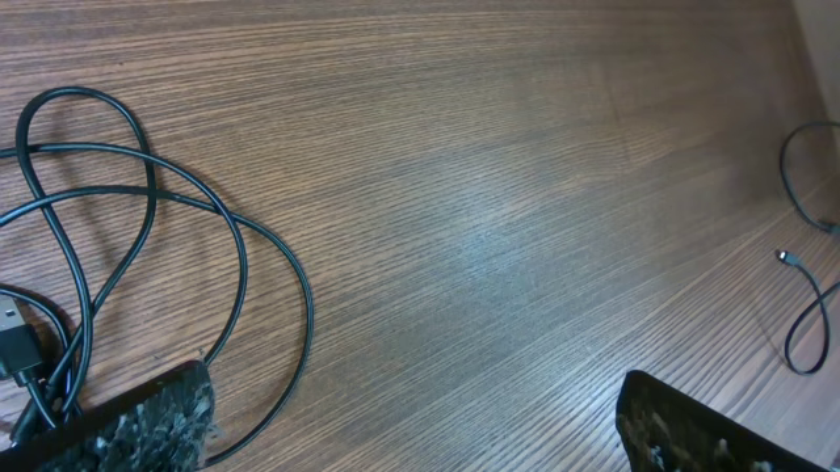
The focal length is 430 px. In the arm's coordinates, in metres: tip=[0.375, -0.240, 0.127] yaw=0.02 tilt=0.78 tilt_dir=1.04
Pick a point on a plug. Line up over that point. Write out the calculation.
Plug: pixel (21, 359)
Spot straight below the gripper: (293, 346)
Gap right in the picture ≈ -0.103 m
Gap up in the picture ≈ -0.003 m
Picture right, in the arm's axes = (cos(yaw), sin(yaw)) = (cos(0.02), sin(0.02)) = (1.000, 0.020)
Picture up, in the arm's axes = (-sin(yaw), cos(yaw)) = (-0.020, 1.000)
Move = gap right * picture right + gap up * picture up = -0.103 * (1.000, 0.020) + (-0.003) * (-0.020, 1.000) = (-0.103, -0.005) m
Target = tip + move = (0.375, -0.240) + (-0.103, -0.005) = (0.272, -0.245) m
Distance to move = sqrt((-0.103)^2 + (-0.005)^2) = 0.103 m
Lined up before moving (within 0.02 m)? 0.103 >= 0.02, so no
